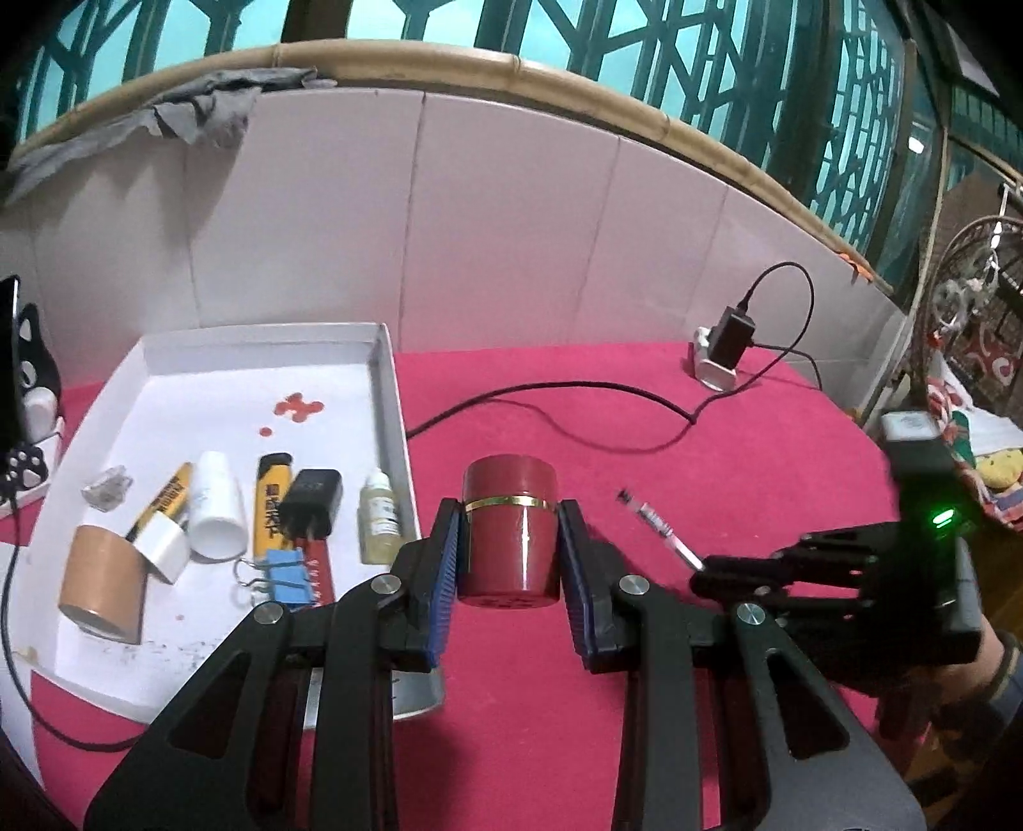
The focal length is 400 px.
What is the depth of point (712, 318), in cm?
53.8
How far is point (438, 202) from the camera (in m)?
0.30
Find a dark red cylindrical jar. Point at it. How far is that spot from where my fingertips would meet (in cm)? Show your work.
Where the fingertips would meet: at (505, 521), depth ≈ 13.1 cm
Dark red cylindrical jar: at (509, 495), depth ≈ 10.5 cm
Ahead = object depth - fingertip depth = 10.5 - 13.1 = -2.6 cm
Right of the fingertips ≈ 0.1 cm
Down from the fingertips ≈ -1.4 cm
Total distance = √(ahead² + right² + down²) = √((-2.6)² + 0.1² + (-1.4)²) = 3.0 cm
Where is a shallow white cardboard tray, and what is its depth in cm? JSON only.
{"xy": [186, 394], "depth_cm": 26.3}
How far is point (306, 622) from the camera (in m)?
0.07
